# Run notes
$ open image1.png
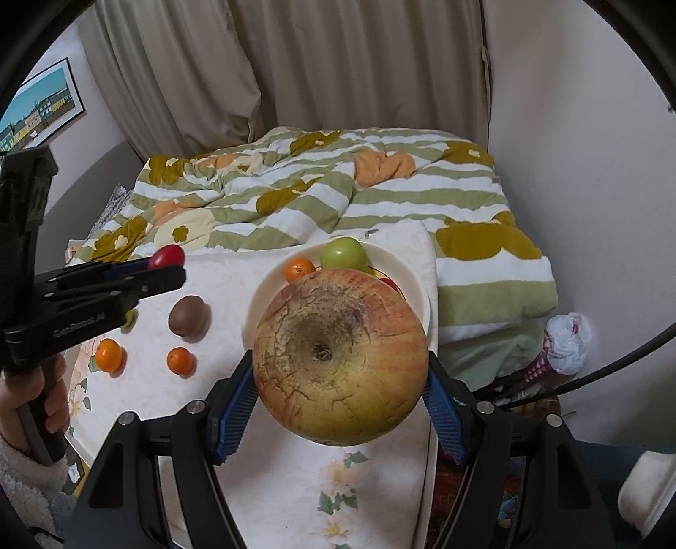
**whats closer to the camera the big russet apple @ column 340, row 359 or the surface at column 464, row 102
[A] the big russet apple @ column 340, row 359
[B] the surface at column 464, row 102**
A

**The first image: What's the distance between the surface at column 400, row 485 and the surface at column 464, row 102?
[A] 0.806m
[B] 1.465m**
B

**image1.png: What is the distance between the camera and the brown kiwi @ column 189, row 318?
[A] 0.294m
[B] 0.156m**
A

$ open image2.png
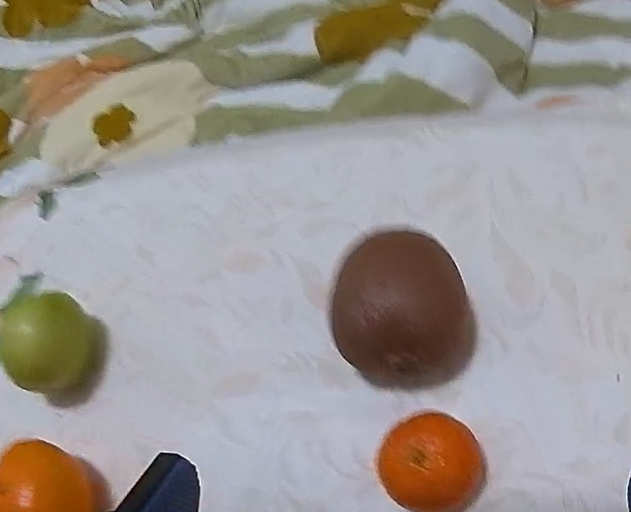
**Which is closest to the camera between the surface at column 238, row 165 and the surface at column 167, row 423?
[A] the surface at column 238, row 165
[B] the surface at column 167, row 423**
B

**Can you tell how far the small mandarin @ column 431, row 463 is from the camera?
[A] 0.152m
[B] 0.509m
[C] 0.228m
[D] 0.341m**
A

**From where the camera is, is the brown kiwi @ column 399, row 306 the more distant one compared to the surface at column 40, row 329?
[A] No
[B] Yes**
A

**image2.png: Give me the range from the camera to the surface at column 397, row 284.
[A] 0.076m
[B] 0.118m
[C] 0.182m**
C

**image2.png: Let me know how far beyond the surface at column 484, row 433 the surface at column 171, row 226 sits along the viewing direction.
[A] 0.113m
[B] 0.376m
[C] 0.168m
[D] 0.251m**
A

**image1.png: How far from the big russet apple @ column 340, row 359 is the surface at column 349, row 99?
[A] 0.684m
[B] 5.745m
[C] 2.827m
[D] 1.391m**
D

